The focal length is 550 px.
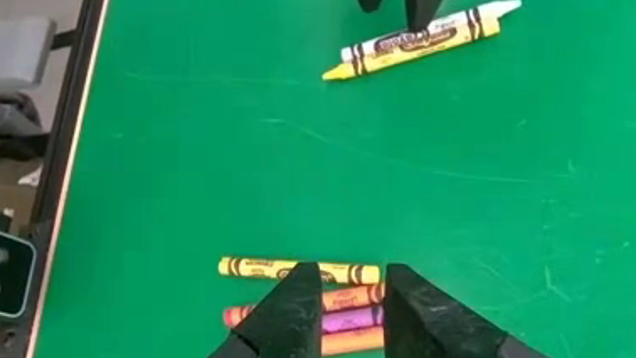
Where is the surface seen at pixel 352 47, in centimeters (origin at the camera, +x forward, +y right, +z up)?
(29.6, 1.8, 7.0)

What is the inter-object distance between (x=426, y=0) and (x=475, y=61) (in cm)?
3.9

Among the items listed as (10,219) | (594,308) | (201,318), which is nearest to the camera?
(594,308)

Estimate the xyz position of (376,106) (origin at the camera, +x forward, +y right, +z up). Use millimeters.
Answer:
(283, 30, 37)

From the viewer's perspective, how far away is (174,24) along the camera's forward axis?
0.365 metres

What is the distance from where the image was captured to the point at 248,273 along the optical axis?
261 mm

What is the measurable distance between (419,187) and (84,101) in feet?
0.772

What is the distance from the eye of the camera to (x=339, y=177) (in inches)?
10.71

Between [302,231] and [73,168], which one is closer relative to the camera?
[302,231]

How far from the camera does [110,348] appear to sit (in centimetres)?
27.4

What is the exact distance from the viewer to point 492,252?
23.1 cm

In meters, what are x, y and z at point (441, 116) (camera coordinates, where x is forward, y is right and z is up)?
(0.268, 0.060, 0.030)

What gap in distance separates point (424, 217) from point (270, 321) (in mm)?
179

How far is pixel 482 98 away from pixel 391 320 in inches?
7.52

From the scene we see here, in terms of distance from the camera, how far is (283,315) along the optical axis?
7.9cm

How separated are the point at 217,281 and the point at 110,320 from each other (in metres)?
0.064

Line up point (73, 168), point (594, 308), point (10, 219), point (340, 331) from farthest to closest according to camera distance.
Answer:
point (73, 168) > point (10, 219) > point (340, 331) > point (594, 308)

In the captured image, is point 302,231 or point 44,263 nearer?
point 302,231

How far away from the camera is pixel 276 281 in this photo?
257 mm

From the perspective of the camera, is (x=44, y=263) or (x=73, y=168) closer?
(x=44, y=263)

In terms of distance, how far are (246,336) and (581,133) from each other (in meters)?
0.214

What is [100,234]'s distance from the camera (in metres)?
0.309

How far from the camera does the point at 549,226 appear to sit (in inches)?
8.99
